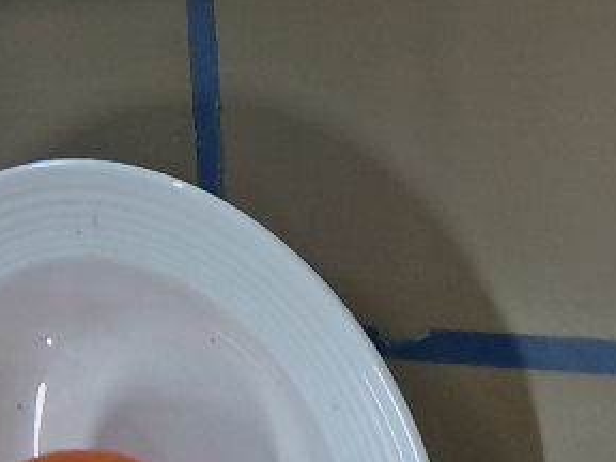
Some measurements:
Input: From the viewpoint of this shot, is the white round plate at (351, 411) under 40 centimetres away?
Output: yes
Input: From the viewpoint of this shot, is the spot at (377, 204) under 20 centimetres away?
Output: no
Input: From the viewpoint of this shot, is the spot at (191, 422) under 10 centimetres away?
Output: no
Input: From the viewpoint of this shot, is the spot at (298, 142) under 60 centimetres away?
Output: yes
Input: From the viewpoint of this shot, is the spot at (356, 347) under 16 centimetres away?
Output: no
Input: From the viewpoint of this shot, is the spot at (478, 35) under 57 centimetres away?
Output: yes
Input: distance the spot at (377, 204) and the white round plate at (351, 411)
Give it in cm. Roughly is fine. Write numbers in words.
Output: six centimetres
